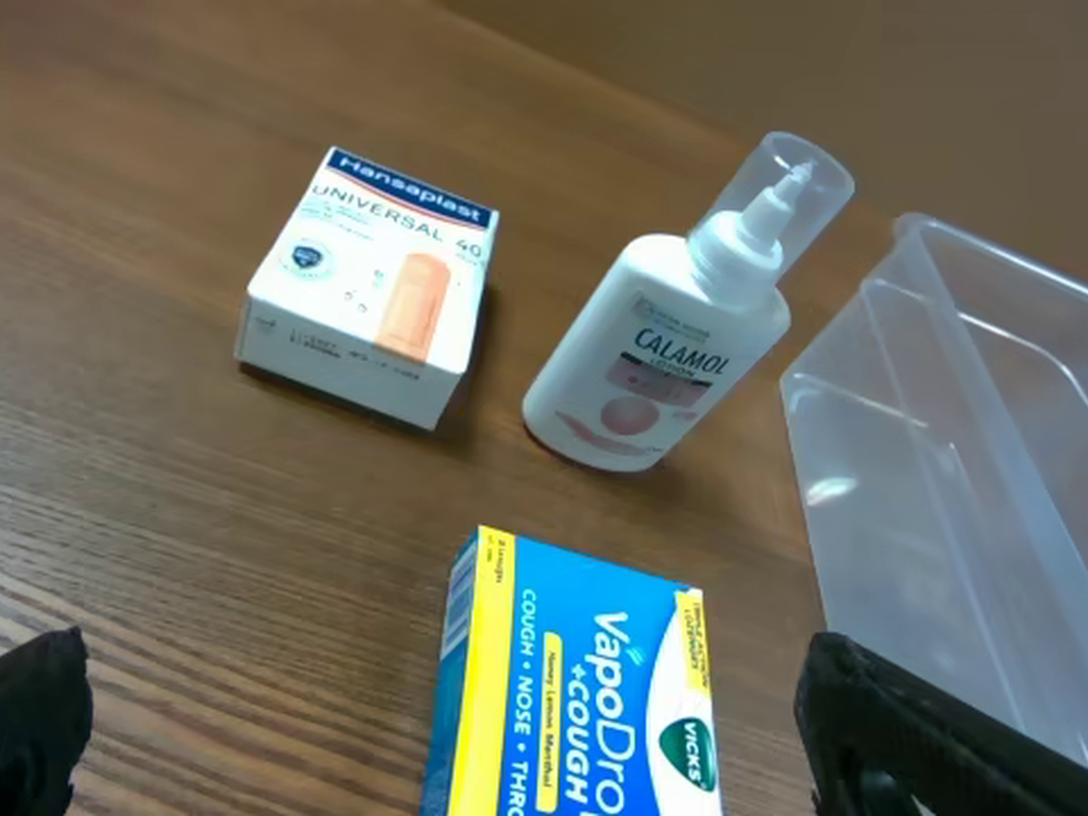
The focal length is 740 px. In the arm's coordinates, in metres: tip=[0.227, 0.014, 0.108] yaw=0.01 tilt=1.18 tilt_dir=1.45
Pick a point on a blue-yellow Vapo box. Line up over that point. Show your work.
Blue-yellow Vapo box: pixel (574, 701)
Going straight down, the gripper lands: below the picture
Offset right in the picture ≈ 0.070 m
Offset up in the picture ≈ 0.034 m
Picture right, in the arm's axes = (cos(yaw), sin(yaw)) = (cos(0.01), sin(0.01)) = (1.000, 0.010)
Picture up, in the arm's axes = (-sin(yaw), cos(yaw)) = (-0.010, 1.000)
Move = offset right · picture right + offset up · picture up = 0.070 · (1.000, 0.010) + 0.034 · (-0.010, 1.000) = (0.070, 0.035) m
Target = tip + move = (0.227, 0.014) + (0.070, 0.035) = (0.297, 0.049) m
Distance to move = √(0.070² + 0.035²) = 0.078 m
Already lined up (within 0.02 m)? 0.078 ≥ 0.02, so no
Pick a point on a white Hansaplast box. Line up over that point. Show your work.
White Hansaplast box: pixel (363, 298)
Going straight down, the gripper lands: below the picture
Offset right in the picture ≈ -0.003 m
Offset up in the picture ≈ 0.164 m
Picture right, in the arm's axes = (cos(yaw), sin(yaw)) = (cos(0.01), sin(0.01)) = (1.000, 0.010)
Picture up, in the arm's axes = (-sin(yaw), cos(yaw)) = (-0.010, 1.000)
Move = offset right · picture right + offset up · picture up = -0.003 · (1.000, 0.010) + 0.164 · (-0.010, 1.000) = (-0.005, 0.164) m
Target = tip + move = (0.227, 0.014) + (-0.005, 0.164) = (0.222, 0.178) m
Distance to move = √((-0.005)² + 0.164²) = 0.164 m
Already lined up (within 0.02 m)? 0.164 ≥ 0.02, so no
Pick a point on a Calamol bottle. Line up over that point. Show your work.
Calamol bottle: pixel (681, 320)
Going straight down, the gripper lands: below the picture
Offset right in the picture ≈ 0.093 m
Offset up in the picture ≈ 0.141 m
Picture right, in the arm's axes = (cos(yaw), sin(yaw)) = (cos(0.01), sin(0.01)) = (1.000, 0.010)
Picture up, in the arm's axes = (-sin(yaw), cos(yaw)) = (-0.010, 1.000)
Move = offset right · picture right + offset up · picture up = 0.093 · (1.000, 0.010) + 0.141 · (-0.010, 1.000) = (0.092, 0.142) m
Target = tip + move = (0.227, 0.014) + (0.092, 0.142) = (0.319, 0.156) m
Distance to move = √(0.092² + 0.142²) = 0.169 m
Already lined up (within 0.02 m)? 0.169 ≥ 0.02, so no
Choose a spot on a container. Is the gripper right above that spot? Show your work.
Container: pixel (978, 388)
Going straight down, the gripper lands: below the picture
Offset right in the picture ≈ 0.200 m
Offset up in the picture ≈ 0.132 m
Picture right, in the arm's axes = (cos(yaw), sin(yaw)) = (cos(0.01), sin(0.01)) = (1.000, 0.010)
Picture up, in the arm's axes = (-sin(yaw), cos(yaw)) = (-0.010, 1.000)
Move = offset right · picture right + offset up · picture up = 0.200 · (1.000, 0.010) + 0.132 · (-0.010, 1.000) = (0.199, 0.134) m
Target = tip + move = (0.227, 0.014) + (0.199, 0.134) = (0.426, 0.148) m
Distance to move = √(0.199² + 0.134²) = 0.240 m
Lined up (within 0.02 m)? 0.240 ≥ 0.02, so no
